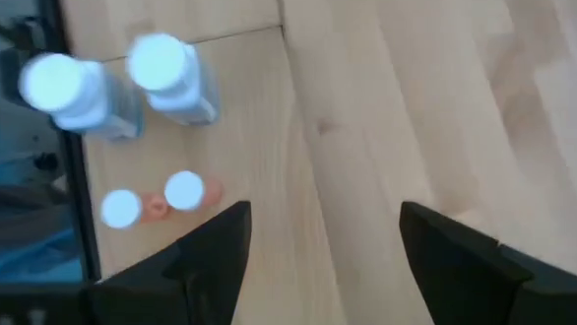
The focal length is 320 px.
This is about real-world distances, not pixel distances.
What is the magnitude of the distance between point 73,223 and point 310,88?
0.907 feet

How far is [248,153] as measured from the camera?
28.6 cm

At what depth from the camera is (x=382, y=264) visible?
1.031 feet

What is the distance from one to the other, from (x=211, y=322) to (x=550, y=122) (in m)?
0.392

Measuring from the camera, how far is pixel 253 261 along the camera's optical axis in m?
0.275

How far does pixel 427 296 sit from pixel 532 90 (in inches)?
13.54

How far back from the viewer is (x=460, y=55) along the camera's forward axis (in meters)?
0.335

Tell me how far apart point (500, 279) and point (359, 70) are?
0.304 metres

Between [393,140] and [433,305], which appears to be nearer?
[433,305]

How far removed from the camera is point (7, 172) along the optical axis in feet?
1.107

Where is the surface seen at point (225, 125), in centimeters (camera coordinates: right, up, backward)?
(-5.6, 3.3, -28.9)

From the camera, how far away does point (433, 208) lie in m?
0.319

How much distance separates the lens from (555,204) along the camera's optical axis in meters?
0.314

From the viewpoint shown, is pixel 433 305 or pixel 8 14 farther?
pixel 8 14

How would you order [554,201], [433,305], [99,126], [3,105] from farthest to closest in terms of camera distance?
[3,105] → [554,201] → [99,126] → [433,305]

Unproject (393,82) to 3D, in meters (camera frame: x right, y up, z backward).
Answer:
(0.111, 0.085, -0.334)

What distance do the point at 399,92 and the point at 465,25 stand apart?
0.348ft

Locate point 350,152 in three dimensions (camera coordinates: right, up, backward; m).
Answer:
(0.063, 0.011, -0.328)

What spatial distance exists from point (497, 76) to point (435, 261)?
1.084ft

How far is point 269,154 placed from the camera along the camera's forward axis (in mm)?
285

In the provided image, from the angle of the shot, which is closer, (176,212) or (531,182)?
(176,212)

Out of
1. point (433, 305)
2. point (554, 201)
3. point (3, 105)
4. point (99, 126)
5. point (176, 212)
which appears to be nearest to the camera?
point (433, 305)

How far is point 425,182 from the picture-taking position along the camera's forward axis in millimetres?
321
